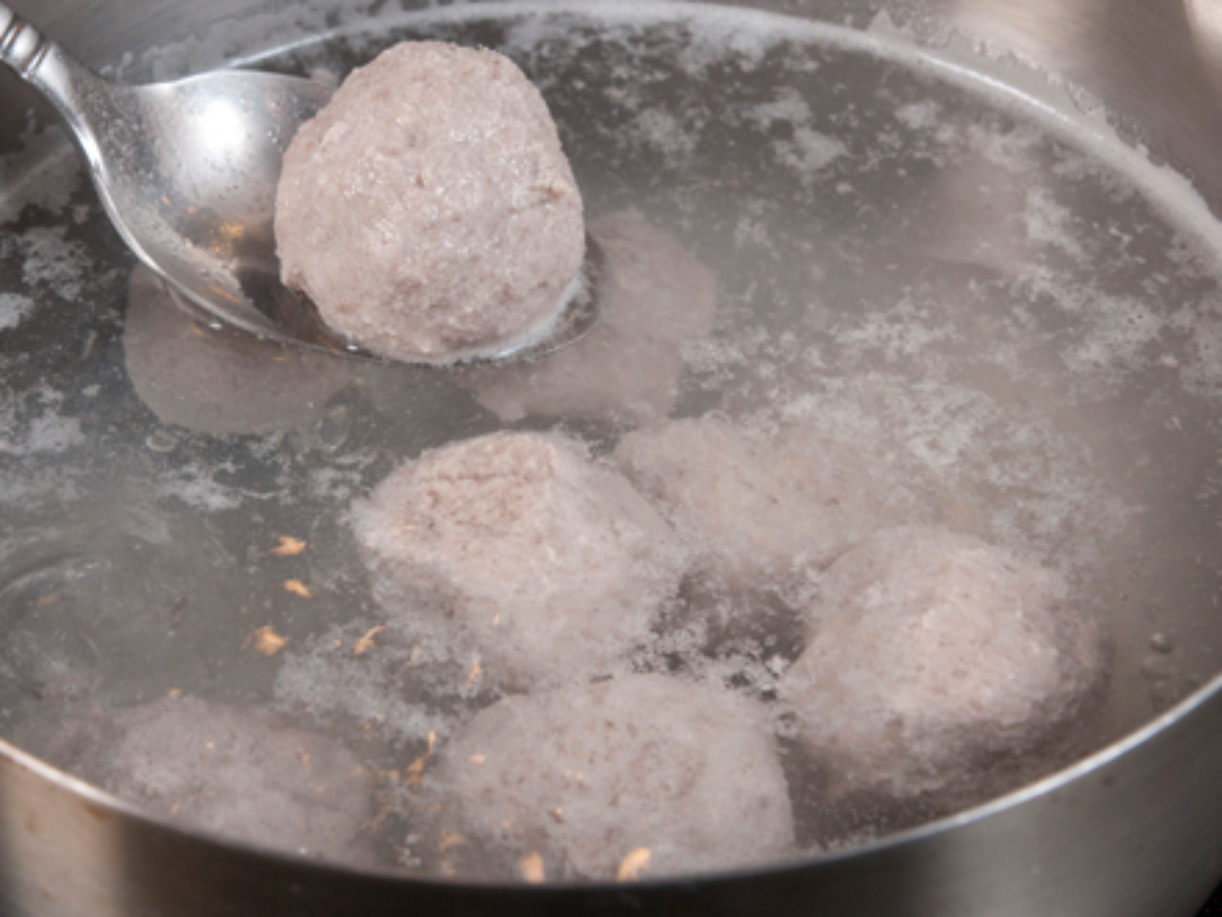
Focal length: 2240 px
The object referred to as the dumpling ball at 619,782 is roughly 4.6 centimetres long.
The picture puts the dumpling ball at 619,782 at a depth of 29.3 centimetres.
